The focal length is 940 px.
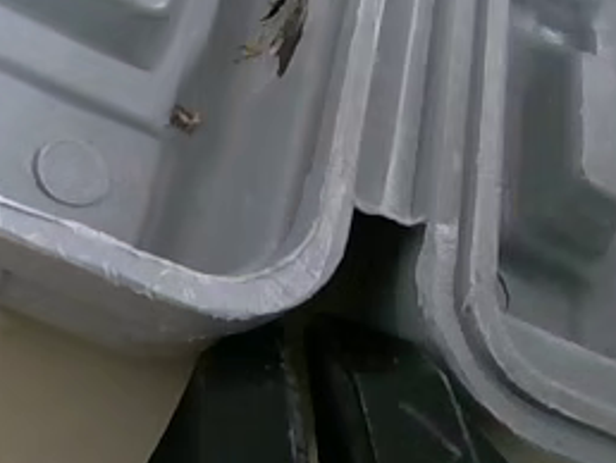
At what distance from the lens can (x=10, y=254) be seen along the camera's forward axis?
76 millimetres

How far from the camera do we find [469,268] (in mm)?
87

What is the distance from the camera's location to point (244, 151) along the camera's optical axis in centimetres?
10.1

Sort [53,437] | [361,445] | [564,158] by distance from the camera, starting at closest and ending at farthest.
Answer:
[361,445] → [53,437] → [564,158]

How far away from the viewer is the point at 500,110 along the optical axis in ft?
0.33

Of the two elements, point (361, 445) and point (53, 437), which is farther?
point (53, 437)

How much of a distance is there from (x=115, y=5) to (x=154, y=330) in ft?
0.14

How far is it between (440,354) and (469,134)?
25mm

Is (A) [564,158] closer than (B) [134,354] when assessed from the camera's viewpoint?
No

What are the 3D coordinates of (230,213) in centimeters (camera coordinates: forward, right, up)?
(9.6, -0.8, 0.2)

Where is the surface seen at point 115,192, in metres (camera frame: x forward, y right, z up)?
(0.100, -0.021, 0.004)

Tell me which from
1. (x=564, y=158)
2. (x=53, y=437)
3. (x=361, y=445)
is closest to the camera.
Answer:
(x=361, y=445)

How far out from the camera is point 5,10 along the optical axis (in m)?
0.10

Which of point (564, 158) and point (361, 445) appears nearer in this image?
point (361, 445)

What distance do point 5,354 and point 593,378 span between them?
0.06 metres

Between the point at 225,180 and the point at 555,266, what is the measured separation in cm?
4.6

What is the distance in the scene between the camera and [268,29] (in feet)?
0.36

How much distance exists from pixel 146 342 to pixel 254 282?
0.01 m

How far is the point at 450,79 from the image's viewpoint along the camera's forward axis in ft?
0.33

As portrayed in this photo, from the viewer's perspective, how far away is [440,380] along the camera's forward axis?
8.1 cm

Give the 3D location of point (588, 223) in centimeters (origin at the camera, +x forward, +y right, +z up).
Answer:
(12.5, 3.6, 0.1)

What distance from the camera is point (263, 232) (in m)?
0.09

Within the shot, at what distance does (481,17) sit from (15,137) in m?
0.05
